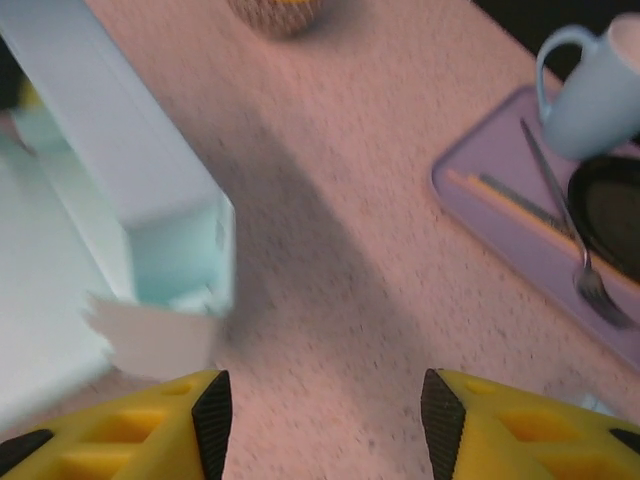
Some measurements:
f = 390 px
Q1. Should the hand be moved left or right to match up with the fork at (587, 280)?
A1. Easy: right.

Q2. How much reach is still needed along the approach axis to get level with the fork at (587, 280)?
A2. Around 8.0 inches forward.

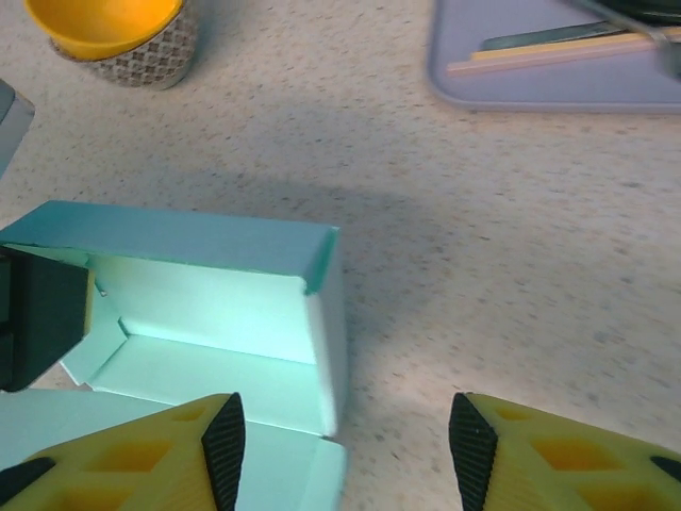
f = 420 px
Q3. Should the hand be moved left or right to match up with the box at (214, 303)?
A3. Easy: left.

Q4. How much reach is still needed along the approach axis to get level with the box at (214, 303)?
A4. Around 4.8 inches forward.

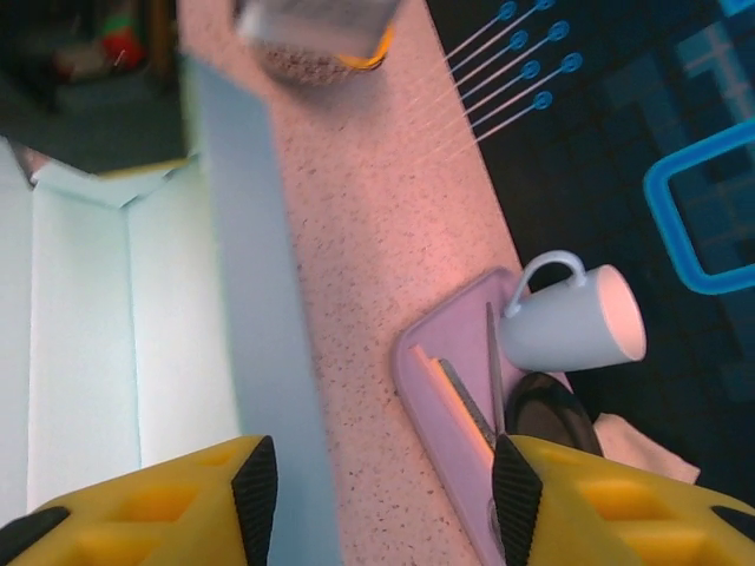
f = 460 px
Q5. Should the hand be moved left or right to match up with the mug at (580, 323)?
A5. Easy: right.

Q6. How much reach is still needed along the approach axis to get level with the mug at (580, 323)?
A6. Around 9.9 inches forward.

